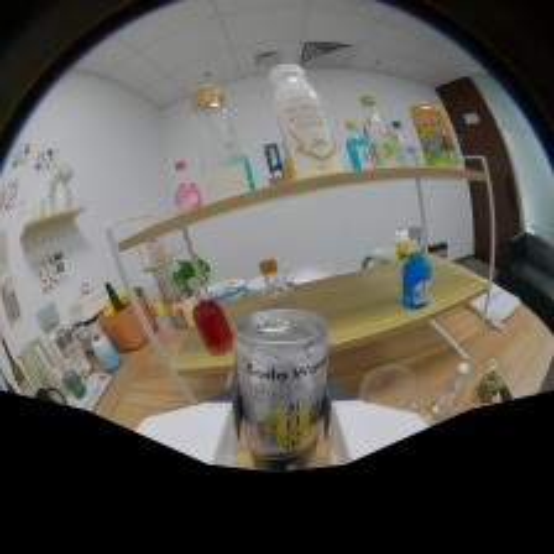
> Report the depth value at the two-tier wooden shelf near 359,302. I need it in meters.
Roughly 0.286 meters from the viewpoint.
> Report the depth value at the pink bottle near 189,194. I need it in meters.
Roughly 0.285 meters from the viewpoint.
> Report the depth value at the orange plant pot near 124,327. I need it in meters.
Roughly 0.564 meters from the viewpoint.
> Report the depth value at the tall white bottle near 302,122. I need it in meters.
Roughly 0.161 meters from the viewpoint.
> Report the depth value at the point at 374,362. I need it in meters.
Roughly 0.363 meters from the viewpoint.
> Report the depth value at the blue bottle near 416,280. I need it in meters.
Roughly 0.216 meters from the viewpoint.
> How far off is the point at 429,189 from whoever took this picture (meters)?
I'd estimate 1.809 meters.
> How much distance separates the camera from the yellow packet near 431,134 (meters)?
I'd estimate 0.160 meters.
